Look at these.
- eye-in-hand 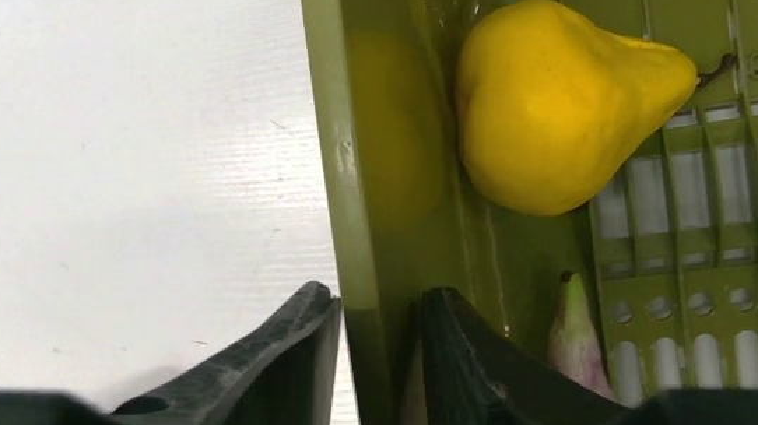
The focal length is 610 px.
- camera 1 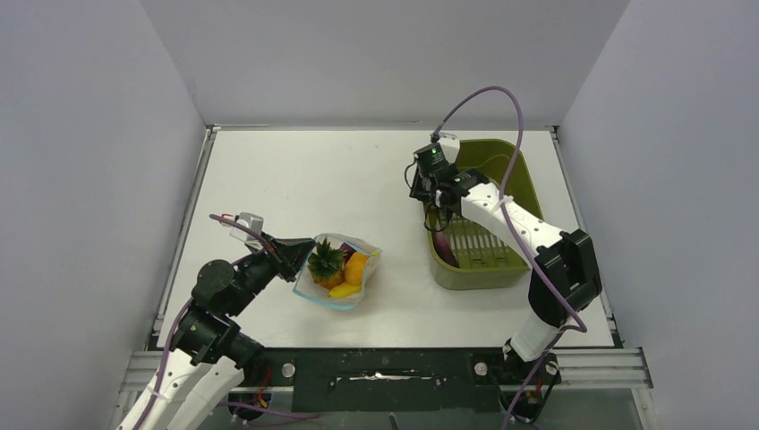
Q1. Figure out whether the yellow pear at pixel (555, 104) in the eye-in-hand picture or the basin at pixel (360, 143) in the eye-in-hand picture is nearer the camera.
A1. the basin

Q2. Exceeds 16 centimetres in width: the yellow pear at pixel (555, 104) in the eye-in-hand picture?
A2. no

